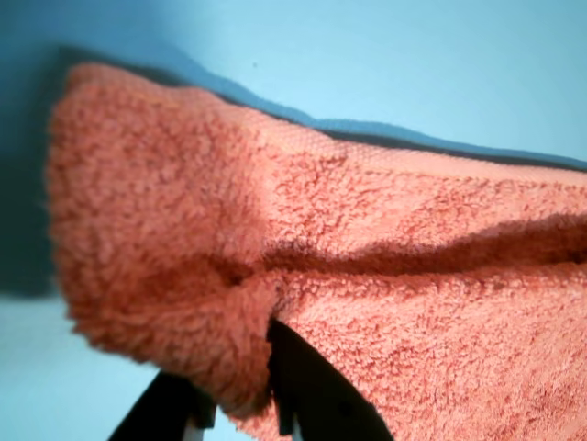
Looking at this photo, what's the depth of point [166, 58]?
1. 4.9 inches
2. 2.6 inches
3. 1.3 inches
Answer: 2.
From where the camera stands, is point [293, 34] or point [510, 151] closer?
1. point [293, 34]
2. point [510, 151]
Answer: 1.
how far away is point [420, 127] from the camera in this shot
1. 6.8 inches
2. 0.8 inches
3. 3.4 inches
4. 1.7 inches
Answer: 3.
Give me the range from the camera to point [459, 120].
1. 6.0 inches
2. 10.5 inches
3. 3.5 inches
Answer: 3.
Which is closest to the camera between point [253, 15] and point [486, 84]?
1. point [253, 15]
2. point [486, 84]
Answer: 1.
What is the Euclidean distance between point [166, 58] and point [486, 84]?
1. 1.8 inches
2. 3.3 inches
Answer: 2.
